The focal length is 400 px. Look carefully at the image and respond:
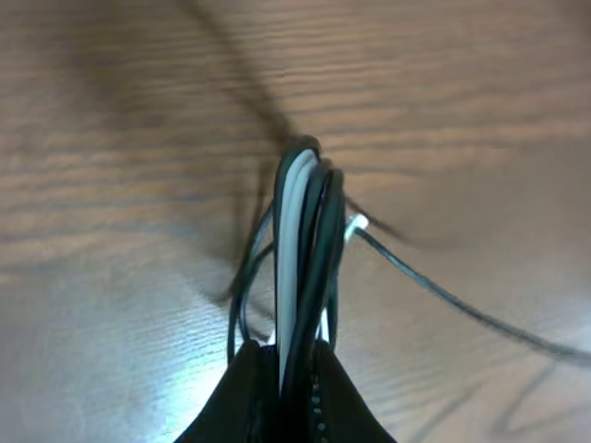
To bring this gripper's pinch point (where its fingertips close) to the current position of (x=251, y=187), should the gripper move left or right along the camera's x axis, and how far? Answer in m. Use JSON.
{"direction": "left", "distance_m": 0.027}

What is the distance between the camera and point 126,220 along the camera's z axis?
245 millimetres

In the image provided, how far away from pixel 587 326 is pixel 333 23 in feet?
1.147

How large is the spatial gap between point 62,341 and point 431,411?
27.4 cm

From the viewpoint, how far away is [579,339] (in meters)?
0.367

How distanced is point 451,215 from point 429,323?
0.283 feet

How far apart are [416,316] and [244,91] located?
210 millimetres

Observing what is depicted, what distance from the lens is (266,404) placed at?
0.257ft

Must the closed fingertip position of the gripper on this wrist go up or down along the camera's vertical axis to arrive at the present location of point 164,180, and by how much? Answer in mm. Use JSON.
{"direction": "up", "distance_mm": 60}

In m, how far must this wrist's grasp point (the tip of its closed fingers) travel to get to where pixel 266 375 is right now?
0.016

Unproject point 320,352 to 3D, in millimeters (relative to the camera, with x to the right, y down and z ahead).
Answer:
(5, 28, 85)

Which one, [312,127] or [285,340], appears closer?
[285,340]

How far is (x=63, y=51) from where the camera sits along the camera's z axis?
0.757 feet

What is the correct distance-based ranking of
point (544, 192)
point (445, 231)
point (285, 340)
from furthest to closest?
point (544, 192) → point (445, 231) → point (285, 340)

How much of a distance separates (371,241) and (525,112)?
179 millimetres

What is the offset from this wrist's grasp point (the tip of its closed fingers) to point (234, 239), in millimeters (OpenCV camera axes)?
(-38, -22, 171)

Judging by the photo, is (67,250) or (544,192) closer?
(67,250)

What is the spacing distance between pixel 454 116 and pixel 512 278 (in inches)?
5.73

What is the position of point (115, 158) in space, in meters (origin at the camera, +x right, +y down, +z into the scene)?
(-0.110, -0.039, 0.241)

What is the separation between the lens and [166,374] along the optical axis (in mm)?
255

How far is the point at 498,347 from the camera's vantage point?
0.338 m

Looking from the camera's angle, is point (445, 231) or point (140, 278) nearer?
point (140, 278)

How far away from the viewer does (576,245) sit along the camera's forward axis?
36.2 centimetres

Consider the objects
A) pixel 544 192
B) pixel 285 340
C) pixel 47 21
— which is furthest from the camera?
pixel 544 192

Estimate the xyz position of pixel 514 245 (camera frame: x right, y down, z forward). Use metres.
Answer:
(0.184, 0.020, 0.339)

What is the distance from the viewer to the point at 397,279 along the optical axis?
0.305 meters

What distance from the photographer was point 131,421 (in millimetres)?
249
